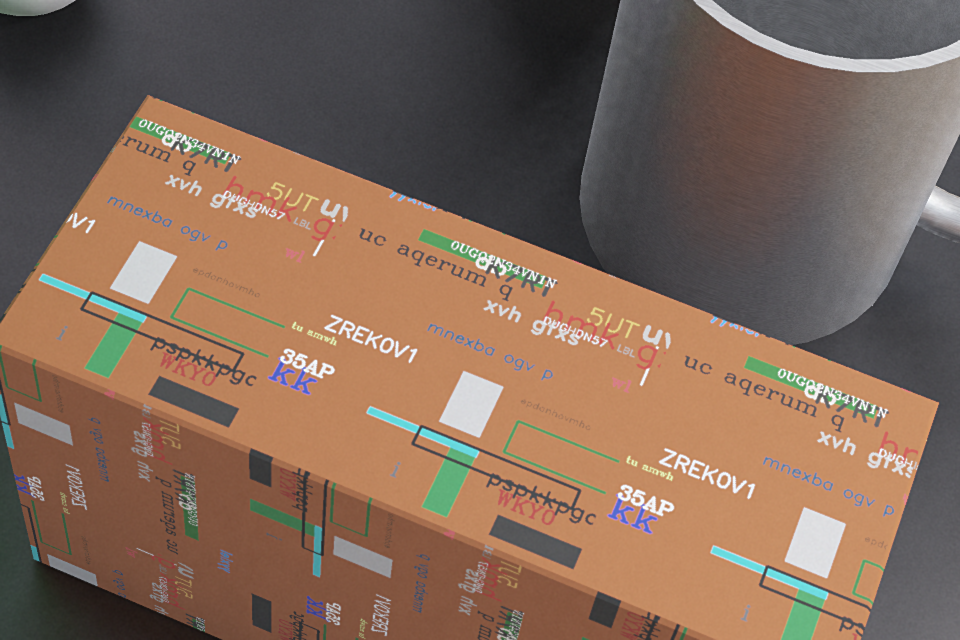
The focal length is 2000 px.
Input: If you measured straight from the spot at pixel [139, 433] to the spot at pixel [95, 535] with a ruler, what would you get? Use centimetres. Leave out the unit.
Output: 5.3
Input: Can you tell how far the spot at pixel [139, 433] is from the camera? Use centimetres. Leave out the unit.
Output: 34.9
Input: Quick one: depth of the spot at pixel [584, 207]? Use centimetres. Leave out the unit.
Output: 47.3
